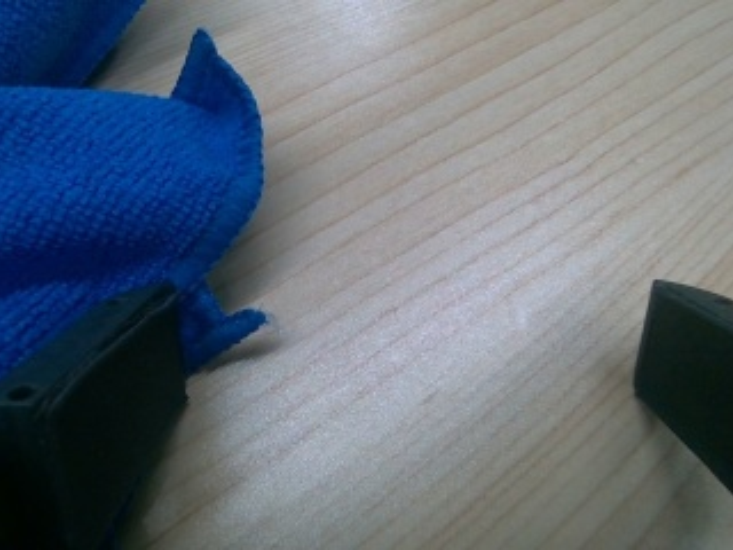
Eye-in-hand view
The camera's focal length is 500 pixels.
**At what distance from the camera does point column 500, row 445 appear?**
Around 9.4cm.

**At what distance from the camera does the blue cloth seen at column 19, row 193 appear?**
Around 7.9cm.

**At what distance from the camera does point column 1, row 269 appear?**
Around 7.9cm.

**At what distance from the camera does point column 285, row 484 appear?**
Around 9.0cm.

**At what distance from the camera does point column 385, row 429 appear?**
Around 9.5cm.

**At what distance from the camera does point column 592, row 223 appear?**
Around 11.7cm.

